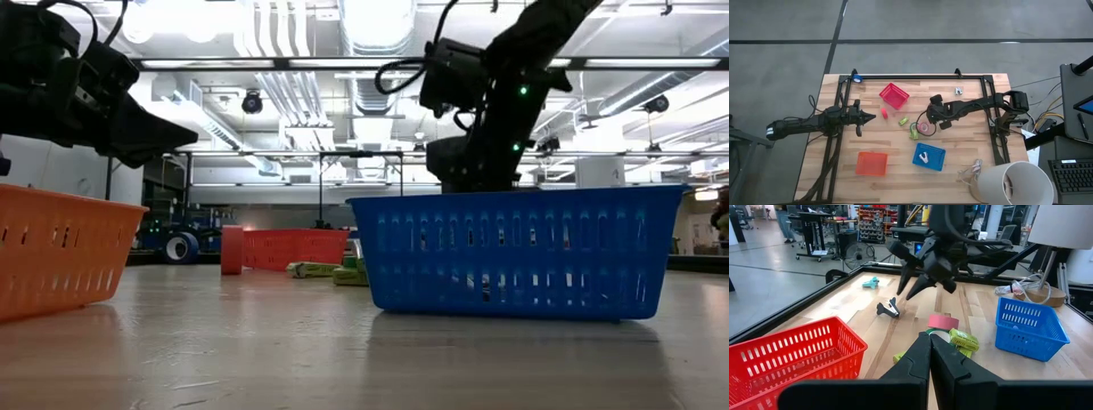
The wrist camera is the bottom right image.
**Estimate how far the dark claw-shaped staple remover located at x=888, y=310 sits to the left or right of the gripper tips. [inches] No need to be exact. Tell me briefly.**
3 in left.

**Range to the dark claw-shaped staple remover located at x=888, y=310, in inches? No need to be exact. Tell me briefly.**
18 in from the camera.

